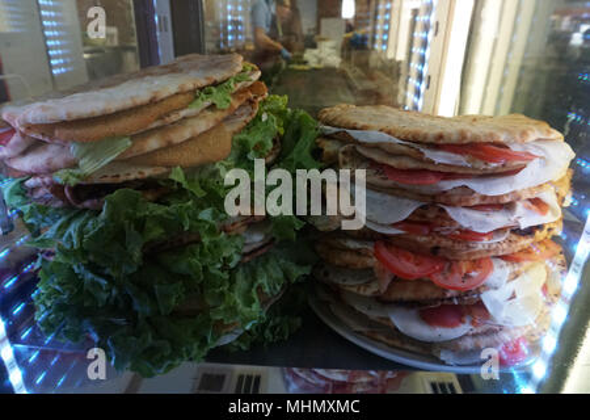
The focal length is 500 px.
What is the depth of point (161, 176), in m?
0.364
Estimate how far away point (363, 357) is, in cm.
41.6
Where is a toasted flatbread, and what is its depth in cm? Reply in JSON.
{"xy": [413, 286], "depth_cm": 41.4}
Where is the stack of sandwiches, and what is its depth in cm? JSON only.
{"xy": [446, 231], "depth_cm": 39.8}
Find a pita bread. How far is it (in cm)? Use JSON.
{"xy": [126, 118], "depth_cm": 34.9}
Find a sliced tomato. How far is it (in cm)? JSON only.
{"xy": [488, 152], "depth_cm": 38.1}
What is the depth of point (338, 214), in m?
0.417
